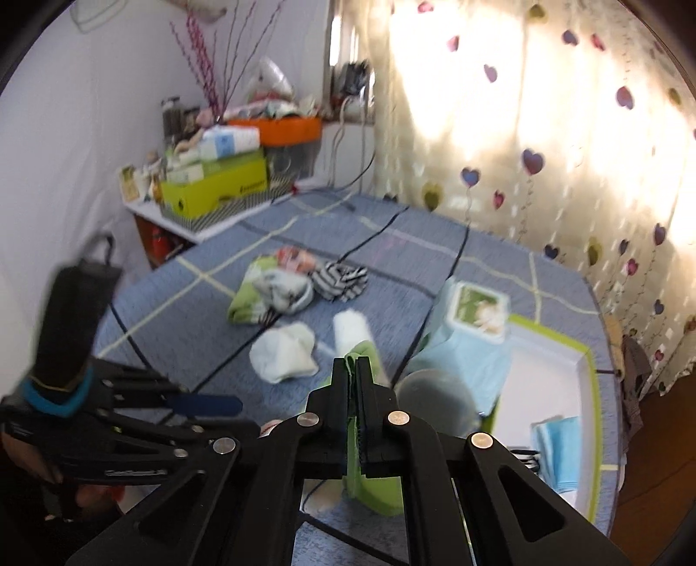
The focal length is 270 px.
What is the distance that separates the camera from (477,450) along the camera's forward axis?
0.192ft

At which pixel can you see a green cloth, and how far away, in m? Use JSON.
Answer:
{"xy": [370, 487], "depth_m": 0.138}

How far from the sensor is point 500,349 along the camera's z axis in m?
0.220

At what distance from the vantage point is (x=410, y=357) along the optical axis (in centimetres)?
29.5

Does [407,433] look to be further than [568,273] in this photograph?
No

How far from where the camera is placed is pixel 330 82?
0.651 m

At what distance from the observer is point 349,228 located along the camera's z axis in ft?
1.733

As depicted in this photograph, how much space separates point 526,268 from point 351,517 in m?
0.532

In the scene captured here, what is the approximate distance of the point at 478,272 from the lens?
43.6 centimetres

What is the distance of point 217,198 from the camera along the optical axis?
1.907 ft

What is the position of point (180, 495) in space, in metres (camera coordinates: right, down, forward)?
(-0.041, 0.049, 0.042)

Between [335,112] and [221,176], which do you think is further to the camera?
[335,112]

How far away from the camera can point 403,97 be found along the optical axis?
0.521 meters

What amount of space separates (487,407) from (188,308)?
1.267 feet

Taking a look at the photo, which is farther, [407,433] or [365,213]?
[365,213]

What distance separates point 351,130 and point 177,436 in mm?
844

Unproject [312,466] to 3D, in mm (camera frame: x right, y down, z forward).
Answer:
(-10, 48, 65)

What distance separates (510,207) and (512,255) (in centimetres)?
17.4
